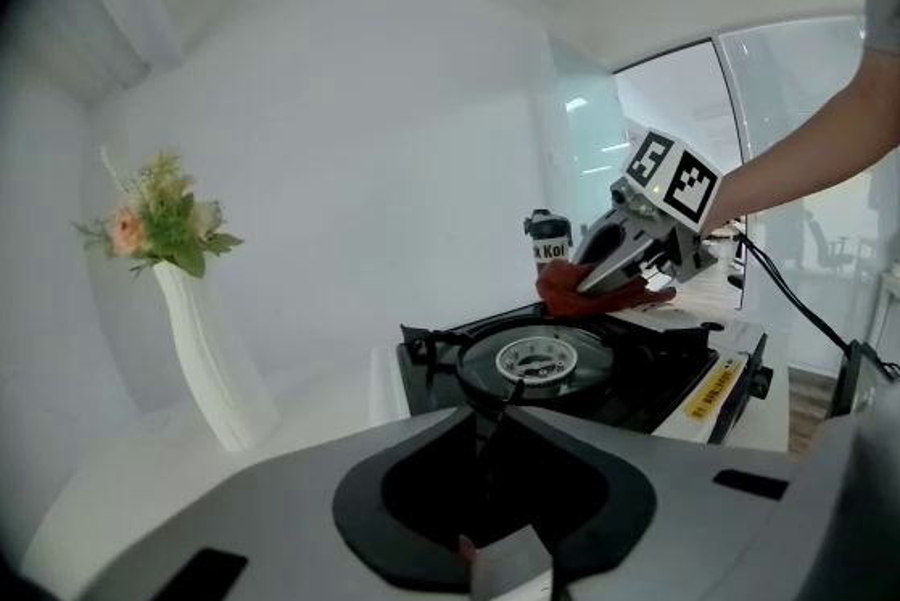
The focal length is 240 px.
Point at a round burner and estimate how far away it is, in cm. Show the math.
Location: (538, 355)
Edge pixels: (495, 360), (577, 360)
Span in pixels = 577 - 495 = 82 px
True span: about 6.8 cm
Distance from the camera = focal length * true span / span in pixels = 240 * 6.8 / 82 = 19.9 cm
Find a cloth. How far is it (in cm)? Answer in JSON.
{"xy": [573, 298], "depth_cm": 26.0}
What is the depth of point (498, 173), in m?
1.144
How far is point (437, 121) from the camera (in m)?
0.943
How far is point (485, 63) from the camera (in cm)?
100.9
